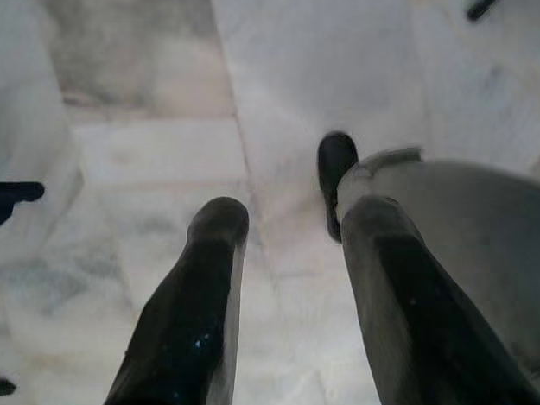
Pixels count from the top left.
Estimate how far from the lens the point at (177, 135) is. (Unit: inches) Somewhere near 23 in.
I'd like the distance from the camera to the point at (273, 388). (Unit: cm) It's roughly 65 cm from the lens.
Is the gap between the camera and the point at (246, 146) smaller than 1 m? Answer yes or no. yes
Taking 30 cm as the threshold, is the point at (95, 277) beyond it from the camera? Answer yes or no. yes
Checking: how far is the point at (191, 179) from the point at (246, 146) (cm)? 11 cm or so.
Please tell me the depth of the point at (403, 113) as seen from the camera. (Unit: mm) It's roughly 567 mm from the lens.
